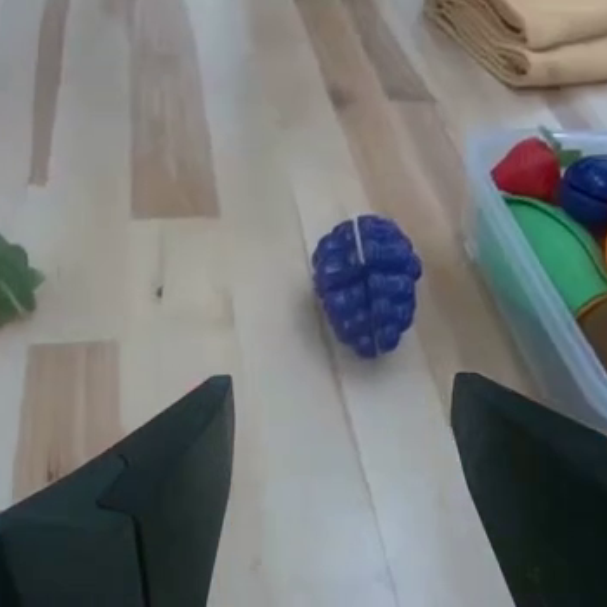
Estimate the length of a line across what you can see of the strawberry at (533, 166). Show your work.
True span: about 3.0 cm
Opposite edges: (510, 151), (560, 183)
Span in pixels = sqrt((560 - 510)^2 + (183 - 151)^2) = 59 px
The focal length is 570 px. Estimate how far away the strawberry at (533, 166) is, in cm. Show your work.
Depth = focal length * true span / span in pixels = 570 * 3.0 / 59 = 29.0 cm
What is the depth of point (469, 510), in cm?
22.7
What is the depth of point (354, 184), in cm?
34.1
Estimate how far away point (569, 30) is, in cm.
45.6
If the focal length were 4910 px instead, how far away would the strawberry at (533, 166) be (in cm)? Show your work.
Depth = focal length * true span / span in pixels = 4910 * 3.0 / 59 = 249.7 cm
